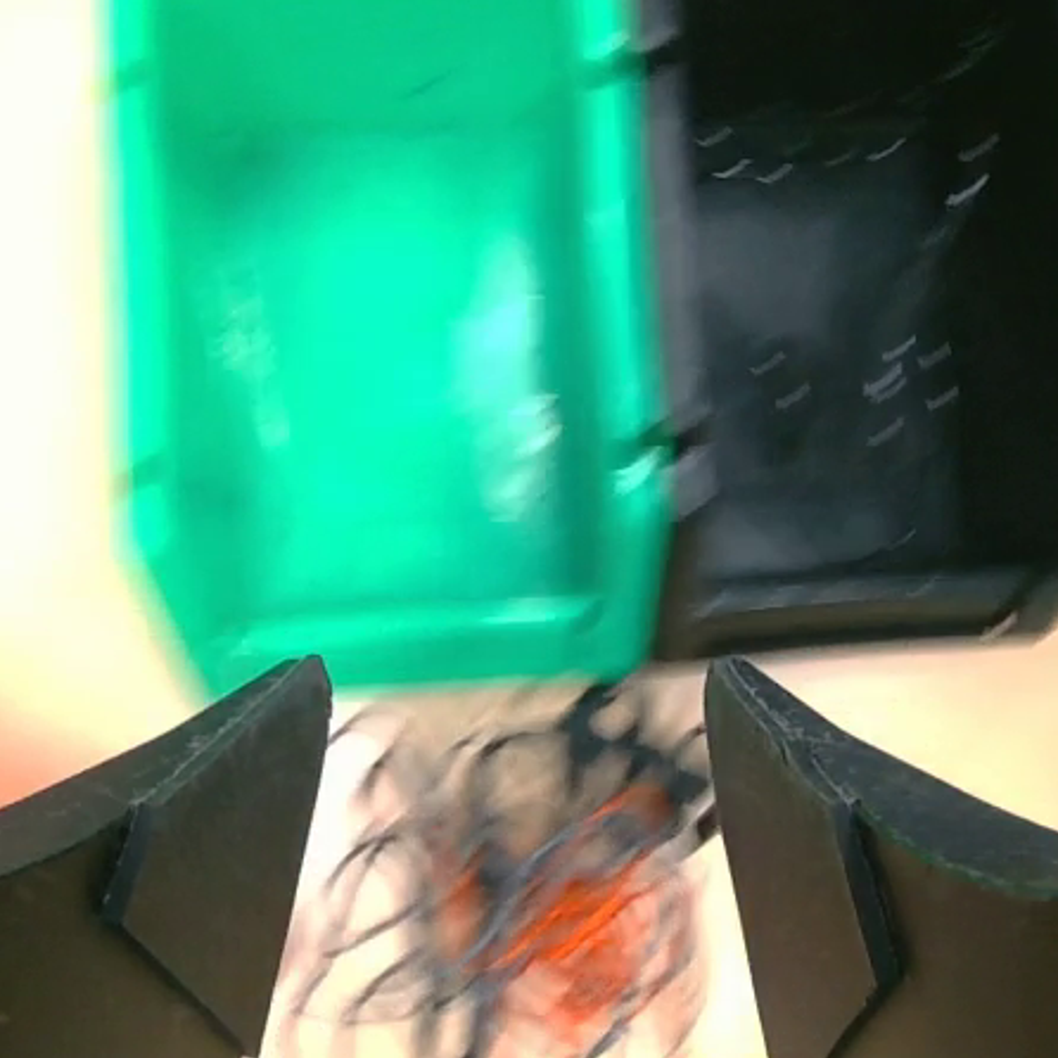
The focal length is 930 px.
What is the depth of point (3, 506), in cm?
27.6
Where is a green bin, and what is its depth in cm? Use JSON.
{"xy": [394, 440], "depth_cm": 28.3}
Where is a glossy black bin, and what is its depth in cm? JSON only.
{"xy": [895, 335], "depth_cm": 29.5}
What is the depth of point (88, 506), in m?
0.278
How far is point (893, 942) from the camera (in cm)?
7.0
